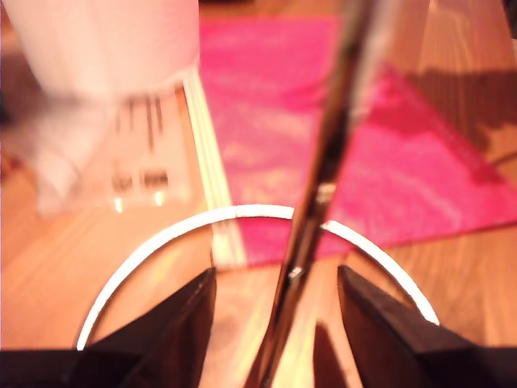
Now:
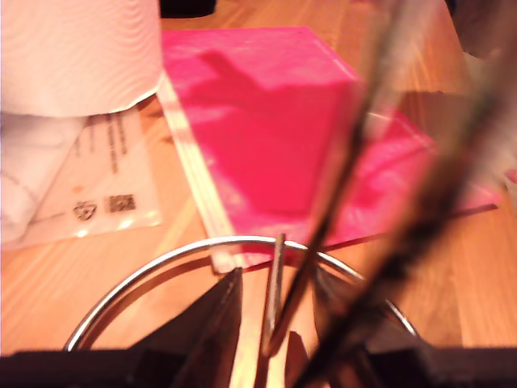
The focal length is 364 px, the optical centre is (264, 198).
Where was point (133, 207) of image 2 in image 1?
[165, 181]
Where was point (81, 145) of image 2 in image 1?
[121, 123]
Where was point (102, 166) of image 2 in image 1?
[139, 143]
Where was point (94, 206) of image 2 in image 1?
[129, 178]
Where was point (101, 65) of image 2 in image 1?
[141, 47]
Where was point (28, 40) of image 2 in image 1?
[75, 21]
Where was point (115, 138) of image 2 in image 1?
[153, 118]
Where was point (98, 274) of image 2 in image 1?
[130, 240]
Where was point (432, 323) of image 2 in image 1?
[455, 309]
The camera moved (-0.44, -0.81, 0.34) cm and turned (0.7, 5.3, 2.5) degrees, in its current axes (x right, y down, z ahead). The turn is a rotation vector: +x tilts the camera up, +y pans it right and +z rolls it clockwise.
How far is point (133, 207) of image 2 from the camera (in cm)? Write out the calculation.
Same point in image 1: (165, 181)
Lens distortion: small
With the camera's turn undone = (165, 181) rotated by (-0.7, -5.3, -2.5) degrees = (127, 190)
Disparity in y = 190 - 207 = -17 px
Pixels from centre = 190 - 198 = -8 px
Depth = (focal length * move down - pixels from centre * move ahead) / disparity = (364 * (-0.81) - (-8) * 0.34) / (-17) = (-294.84 - (-2.72)) / (-17) = -292.12 / (-17) = 17.2 cm
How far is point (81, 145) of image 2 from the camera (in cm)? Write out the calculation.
Same point in image 1: (121, 123)
Lens distortion: small
With the camera's turn undone = (121, 123) rotated by (-0.7, -5.3, -2.5) degrees = (78, 132)
Disparity in y = 132 - 145 = -13 px
Pixels from centre = 132 - 198 = -66 px
Depth = (focal length * move down - pixels from centre * move ahead) / disparity = (364 * (-0.81) - (-66) * 0.34) / (-13) = (-294.84 - (-22.44)) / (-13) = -272.4 / (-13) = 21.0 cm
